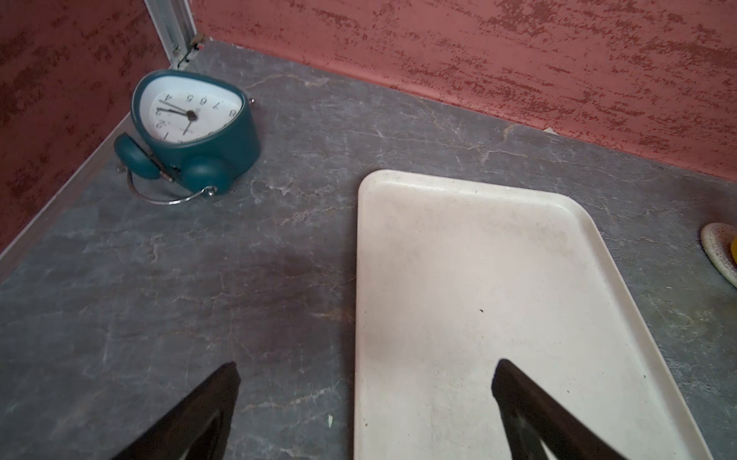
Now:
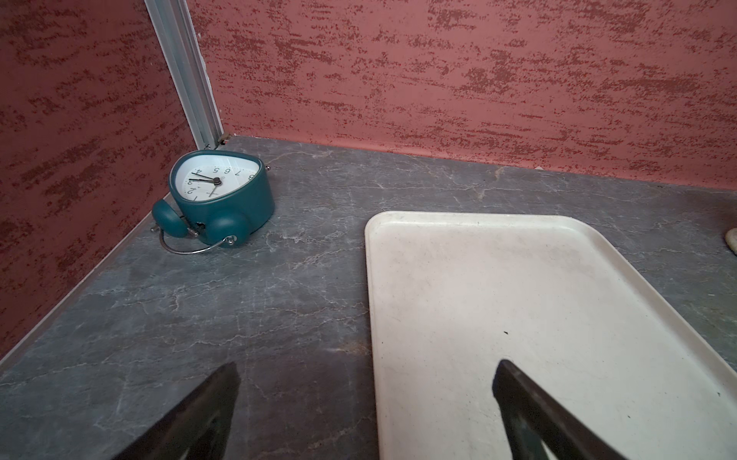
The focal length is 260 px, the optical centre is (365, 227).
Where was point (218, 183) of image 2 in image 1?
[193, 118]
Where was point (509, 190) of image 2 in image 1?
[514, 155]
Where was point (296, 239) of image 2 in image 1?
[284, 191]
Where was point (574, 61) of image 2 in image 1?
[628, 7]
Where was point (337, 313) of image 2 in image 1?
[323, 278]
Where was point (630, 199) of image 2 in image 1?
[629, 179]
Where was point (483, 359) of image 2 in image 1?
[456, 334]
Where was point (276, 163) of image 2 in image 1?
[262, 87]
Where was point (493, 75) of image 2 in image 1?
[530, 10]
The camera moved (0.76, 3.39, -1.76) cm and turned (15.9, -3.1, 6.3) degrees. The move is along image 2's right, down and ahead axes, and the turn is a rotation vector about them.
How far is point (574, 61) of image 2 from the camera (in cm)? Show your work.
Same point in image 1: (628, 7)
Lens distortion: small, but non-square pixels can throw off triangulation
Depth: about 34.8 cm
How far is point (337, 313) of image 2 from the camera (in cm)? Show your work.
Same point in image 1: (323, 278)
Lens distortion: small
Without the rotation = (323, 278) rotated by (-15.9, 3.1, -6.3) degrees = (344, 363)
Shift in y = 363 - 313 = 50 px
Pixels from centre = 363 - 227 = 136 px
Depth = (focal length * move down - pixels from centre * move ahead) / shift = (260 * 3.39 - 136 * (-1.76)) / 50 = (881.4 - (-239.36)) / 50 = 1120.76 / 50 = 22.4 cm
